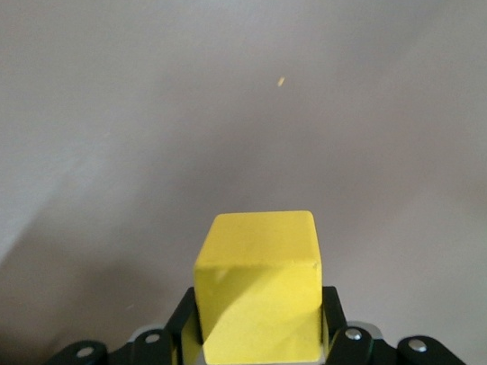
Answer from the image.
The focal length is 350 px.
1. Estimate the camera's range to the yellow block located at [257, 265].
Roughly 12.7 cm
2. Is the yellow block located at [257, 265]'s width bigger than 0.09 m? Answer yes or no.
No
